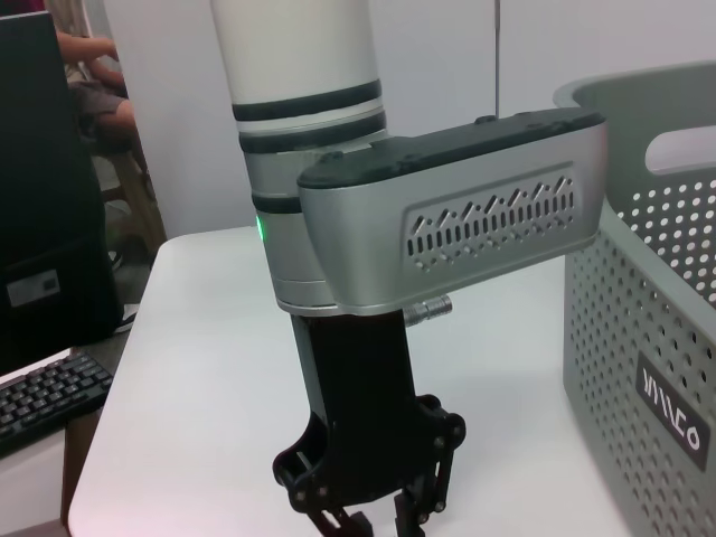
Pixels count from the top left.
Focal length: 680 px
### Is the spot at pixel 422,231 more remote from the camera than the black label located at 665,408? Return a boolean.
false

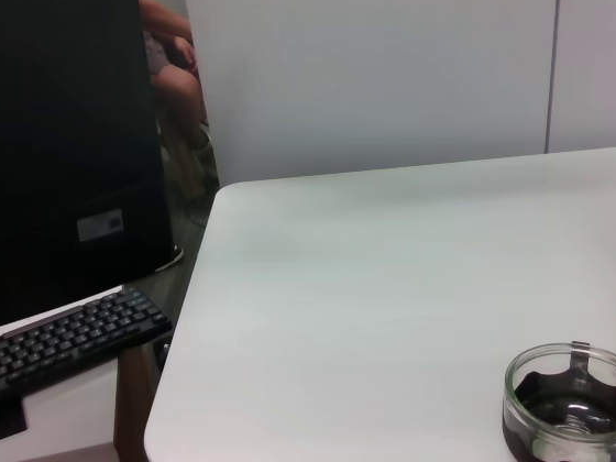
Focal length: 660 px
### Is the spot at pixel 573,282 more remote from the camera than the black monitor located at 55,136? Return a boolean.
false

